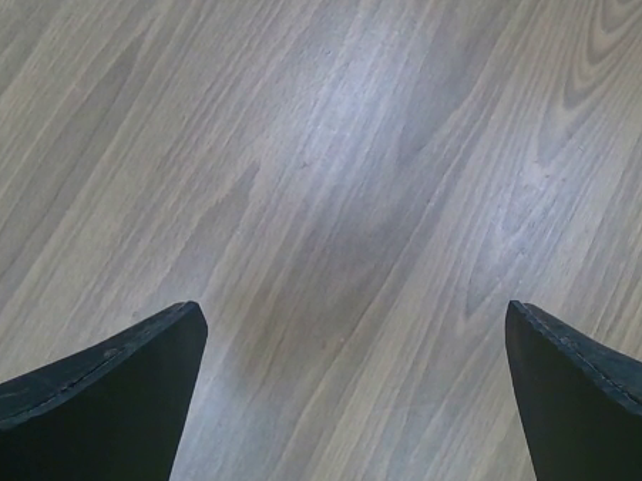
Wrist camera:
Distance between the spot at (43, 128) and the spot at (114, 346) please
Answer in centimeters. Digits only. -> 20.5
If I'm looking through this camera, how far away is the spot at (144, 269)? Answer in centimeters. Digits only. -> 27.5
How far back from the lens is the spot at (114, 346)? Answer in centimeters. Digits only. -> 11.3
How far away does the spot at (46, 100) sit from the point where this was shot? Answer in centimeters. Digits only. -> 28.2
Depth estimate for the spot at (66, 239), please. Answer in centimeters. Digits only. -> 27.5
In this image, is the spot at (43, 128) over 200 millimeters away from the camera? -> yep
